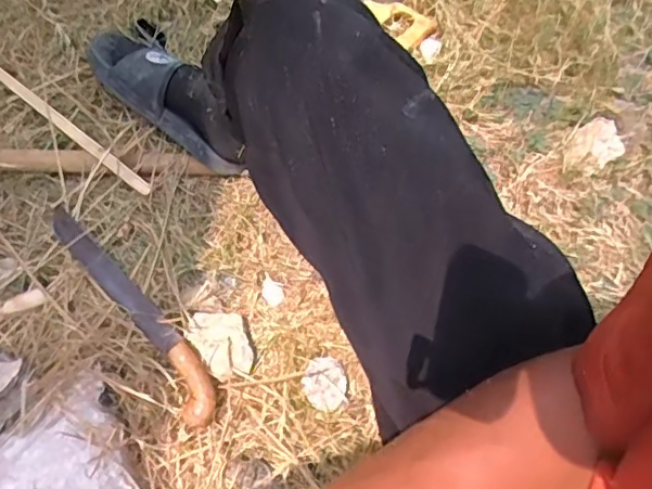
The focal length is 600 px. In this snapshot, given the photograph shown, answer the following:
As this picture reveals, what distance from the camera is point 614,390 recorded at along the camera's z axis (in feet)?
0.926

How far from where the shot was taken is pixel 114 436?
0.626 m

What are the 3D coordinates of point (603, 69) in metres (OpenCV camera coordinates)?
(0.390, -0.245, 0.846)

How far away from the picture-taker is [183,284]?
0.772 meters

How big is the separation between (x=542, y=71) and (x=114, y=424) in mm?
673

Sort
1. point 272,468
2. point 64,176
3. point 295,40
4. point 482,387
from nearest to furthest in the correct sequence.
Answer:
point 482,387
point 295,40
point 272,468
point 64,176

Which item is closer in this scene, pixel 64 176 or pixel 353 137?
pixel 353 137

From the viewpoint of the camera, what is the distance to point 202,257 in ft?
2.565

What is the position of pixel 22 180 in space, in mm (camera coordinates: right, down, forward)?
(-398, -84, 787)

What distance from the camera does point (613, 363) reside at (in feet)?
0.961

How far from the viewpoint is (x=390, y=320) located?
409mm

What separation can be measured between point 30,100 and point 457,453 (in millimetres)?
746

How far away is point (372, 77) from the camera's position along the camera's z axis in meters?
0.363

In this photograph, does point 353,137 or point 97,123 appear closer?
point 353,137

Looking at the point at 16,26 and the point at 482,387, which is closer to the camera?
the point at 482,387

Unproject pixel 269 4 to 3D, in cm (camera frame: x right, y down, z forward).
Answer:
(-3.4, -14.6, 36.4)

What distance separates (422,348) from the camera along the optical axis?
0.408 m

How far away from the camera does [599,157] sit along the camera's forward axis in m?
0.830

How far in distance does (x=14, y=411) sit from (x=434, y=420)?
1.725ft

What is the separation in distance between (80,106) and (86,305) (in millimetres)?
278

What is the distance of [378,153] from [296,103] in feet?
0.193

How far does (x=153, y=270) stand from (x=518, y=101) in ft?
1.825

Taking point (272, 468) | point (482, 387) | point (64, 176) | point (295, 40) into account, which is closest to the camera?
point (482, 387)
